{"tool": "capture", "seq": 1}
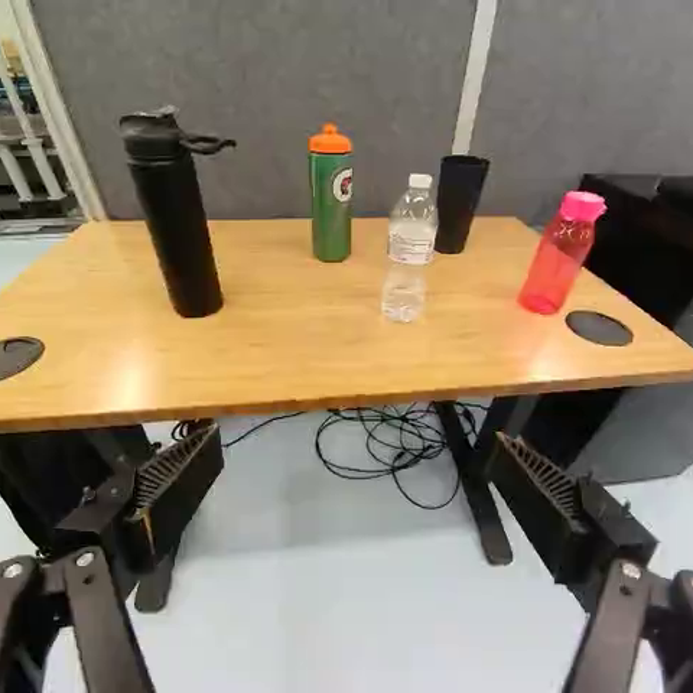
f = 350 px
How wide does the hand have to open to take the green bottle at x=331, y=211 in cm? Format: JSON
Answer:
{"answer_cm": 7.4}
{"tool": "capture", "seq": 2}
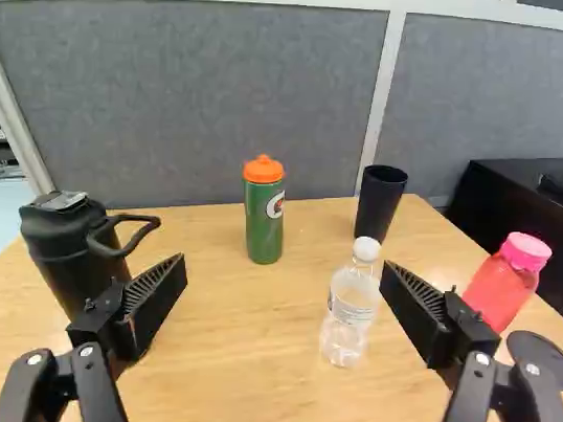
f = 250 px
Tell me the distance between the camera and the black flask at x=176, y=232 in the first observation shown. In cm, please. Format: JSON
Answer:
{"answer_cm": 44.0}
